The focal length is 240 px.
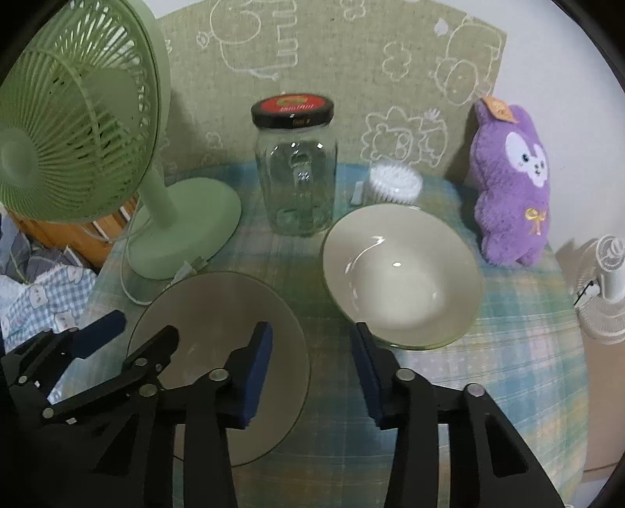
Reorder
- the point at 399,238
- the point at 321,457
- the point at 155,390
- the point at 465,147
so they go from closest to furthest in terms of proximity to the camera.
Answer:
the point at 155,390 < the point at 321,457 < the point at 399,238 < the point at 465,147

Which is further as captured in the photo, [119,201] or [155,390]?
[119,201]

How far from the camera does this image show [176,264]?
23.1 centimetres

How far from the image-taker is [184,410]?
62mm

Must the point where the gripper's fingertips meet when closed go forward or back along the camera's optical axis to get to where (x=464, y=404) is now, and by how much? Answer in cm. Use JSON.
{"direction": "back", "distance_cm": 7.0}

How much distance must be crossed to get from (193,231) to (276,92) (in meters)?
0.201

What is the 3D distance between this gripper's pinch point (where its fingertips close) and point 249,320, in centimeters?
5.1

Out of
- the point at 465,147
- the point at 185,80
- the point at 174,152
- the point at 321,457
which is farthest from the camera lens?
the point at 174,152

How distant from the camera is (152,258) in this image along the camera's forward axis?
23.2 cm

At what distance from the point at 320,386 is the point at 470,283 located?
14.1cm

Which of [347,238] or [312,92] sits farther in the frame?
[312,92]

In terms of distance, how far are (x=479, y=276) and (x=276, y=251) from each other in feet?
0.639

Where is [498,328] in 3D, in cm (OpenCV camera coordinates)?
(19.7, 6.4, 19.1)

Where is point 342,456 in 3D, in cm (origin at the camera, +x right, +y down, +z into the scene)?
(2.4, 14.4, 14.1)

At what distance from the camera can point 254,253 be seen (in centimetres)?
25.2

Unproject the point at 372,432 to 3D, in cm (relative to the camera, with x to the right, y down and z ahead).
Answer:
(4.8, 12.8, 15.1)

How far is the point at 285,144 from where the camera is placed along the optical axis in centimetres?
17.1

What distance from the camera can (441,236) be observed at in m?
0.179

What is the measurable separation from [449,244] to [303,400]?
0.160 metres

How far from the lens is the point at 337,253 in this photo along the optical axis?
0.174 m

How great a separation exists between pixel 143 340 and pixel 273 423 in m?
0.103

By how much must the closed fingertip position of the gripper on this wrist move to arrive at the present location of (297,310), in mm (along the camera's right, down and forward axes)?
(-13, 2, 85)

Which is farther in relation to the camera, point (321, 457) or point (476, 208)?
point (476, 208)

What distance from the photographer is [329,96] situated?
24.3cm

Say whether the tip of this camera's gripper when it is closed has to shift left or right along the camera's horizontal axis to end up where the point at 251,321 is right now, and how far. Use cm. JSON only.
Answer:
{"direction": "left", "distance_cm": 4.1}

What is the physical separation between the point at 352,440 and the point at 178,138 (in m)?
0.435

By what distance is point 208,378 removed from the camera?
0.072m
